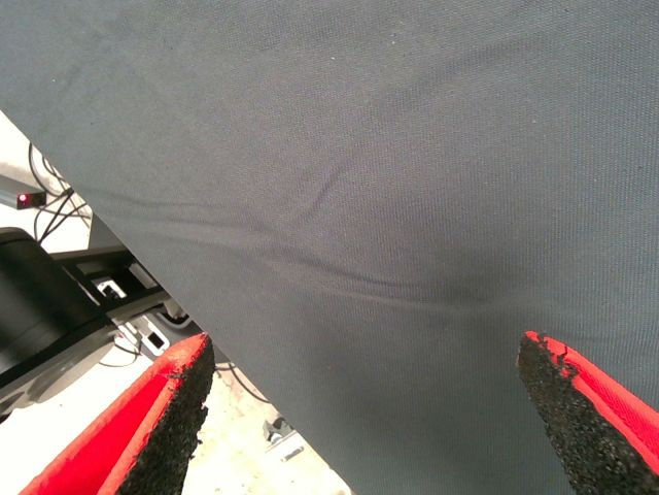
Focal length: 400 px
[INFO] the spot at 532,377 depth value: 4 in
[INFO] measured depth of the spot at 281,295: 7 in
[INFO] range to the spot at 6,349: 15 in
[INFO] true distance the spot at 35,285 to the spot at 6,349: 3 in
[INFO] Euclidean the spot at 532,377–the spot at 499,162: 3 in
